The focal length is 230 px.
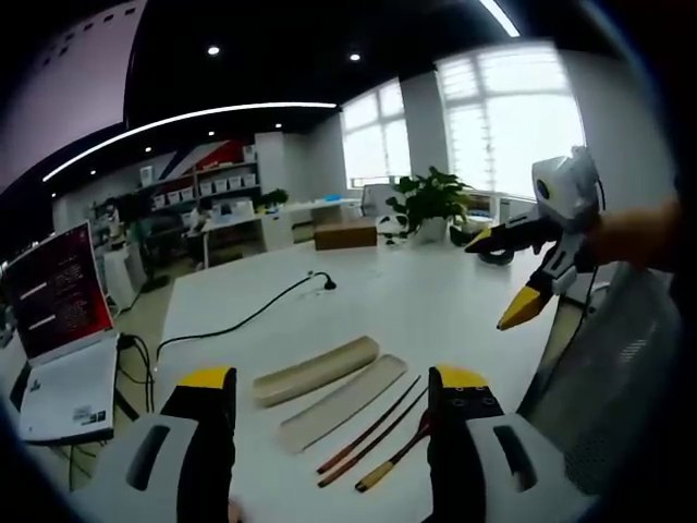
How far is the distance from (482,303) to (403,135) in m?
3.078

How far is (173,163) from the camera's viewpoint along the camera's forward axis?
383.6cm

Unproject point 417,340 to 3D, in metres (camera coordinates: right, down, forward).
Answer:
(0.159, 0.152, 0.432)

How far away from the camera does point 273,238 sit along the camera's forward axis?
9.288ft

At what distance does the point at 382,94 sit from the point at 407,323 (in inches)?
144.42

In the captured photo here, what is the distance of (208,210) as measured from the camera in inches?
124.81

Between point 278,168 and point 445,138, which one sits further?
point 278,168

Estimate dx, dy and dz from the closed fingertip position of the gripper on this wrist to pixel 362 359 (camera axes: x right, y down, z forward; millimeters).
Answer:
(43, 114, 258)

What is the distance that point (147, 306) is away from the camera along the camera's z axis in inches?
87.41

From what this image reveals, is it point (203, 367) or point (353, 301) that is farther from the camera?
point (353, 301)

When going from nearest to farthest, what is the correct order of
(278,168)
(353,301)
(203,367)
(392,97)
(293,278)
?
(203,367) → (353,301) → (293,278) → (392,97) → (278,168)

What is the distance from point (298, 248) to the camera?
3.711 ft

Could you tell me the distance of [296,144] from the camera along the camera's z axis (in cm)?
505.0

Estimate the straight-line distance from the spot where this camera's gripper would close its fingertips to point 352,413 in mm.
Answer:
237

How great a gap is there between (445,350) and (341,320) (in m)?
0.247

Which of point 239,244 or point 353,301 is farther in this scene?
point 239,244

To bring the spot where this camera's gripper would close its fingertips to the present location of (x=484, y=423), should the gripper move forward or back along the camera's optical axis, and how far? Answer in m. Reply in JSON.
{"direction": "back", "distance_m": 0.073}

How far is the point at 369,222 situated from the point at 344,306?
614 millimetres

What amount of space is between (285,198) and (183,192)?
268.4 centimetres

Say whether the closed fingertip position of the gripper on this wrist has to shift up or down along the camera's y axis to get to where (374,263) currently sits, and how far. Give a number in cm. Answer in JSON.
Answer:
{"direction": "up", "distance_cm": 5.8}

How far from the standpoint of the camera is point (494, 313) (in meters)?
0.463

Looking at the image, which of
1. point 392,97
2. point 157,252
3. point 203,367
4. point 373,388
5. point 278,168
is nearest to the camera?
point 373,388

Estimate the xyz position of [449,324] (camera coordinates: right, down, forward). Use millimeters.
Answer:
(245, 131, 463)

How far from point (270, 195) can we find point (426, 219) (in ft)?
8.820

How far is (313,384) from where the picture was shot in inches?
13.35

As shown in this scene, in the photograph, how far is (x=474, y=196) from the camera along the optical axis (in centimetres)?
199.9

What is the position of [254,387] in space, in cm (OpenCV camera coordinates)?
(-13.9, 19.9, 32.1)
